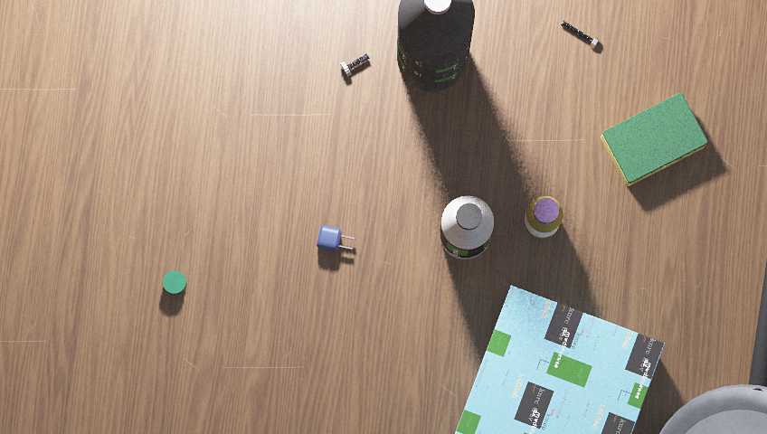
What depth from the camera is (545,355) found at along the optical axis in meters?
3.053

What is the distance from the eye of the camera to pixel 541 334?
3.057m

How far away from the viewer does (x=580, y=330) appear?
305.7cm

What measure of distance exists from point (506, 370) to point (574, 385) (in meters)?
0.081

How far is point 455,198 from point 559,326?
22.8 centimetres

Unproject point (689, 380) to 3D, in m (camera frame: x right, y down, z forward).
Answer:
(0.370, 0.197, 3.148)

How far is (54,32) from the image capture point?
126.41 inches

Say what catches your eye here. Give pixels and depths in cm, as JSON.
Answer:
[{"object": "bolt", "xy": [580, 33], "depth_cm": 320.1}, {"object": "sponge", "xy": [654, 139], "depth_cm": 315.8}]

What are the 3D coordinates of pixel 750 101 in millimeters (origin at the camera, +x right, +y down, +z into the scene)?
(451, -142, 3198)

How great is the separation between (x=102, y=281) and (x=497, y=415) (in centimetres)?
51.4

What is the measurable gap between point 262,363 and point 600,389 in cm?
41.4

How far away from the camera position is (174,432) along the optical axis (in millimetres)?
3138

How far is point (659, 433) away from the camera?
309.4cm

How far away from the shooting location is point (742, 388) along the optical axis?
3.104 m

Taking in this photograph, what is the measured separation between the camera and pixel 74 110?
3.196m
